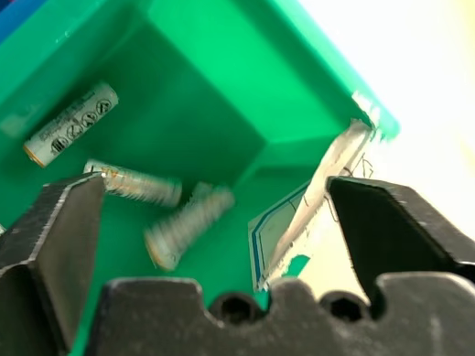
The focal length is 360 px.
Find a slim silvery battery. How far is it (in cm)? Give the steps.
Position in the image: (75, 120)
Opposite edges: (31, 157), (111, 89)
Span in pixels = √((111 - 31)² + (157 - 89)²) = 105 px
True span ≈ 5.6 cm
Depth = focal length × true span / span in pixels = 360 × 5.6 / 105 = 19.2 cm
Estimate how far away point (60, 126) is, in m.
0.189
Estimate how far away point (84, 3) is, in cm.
11.2
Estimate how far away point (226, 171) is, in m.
0.229
